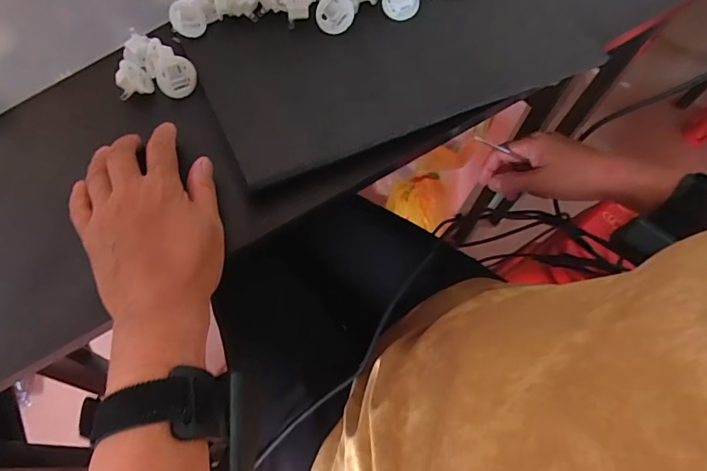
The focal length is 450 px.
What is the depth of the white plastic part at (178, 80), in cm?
38.0
